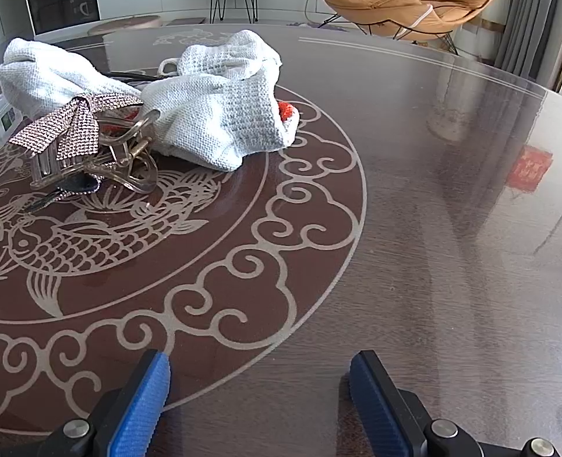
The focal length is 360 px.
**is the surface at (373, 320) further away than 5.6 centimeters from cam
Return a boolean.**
True

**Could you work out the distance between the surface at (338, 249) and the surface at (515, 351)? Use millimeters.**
Approximately 96 millimeters.

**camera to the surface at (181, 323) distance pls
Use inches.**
Approximately 5.2 inches.

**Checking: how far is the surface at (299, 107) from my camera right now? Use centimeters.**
Approximately 26.0 centimeters.

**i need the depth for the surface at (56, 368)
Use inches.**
Approximately 4.4 inches.

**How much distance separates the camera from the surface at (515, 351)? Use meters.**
Approximately 0.128 meters.

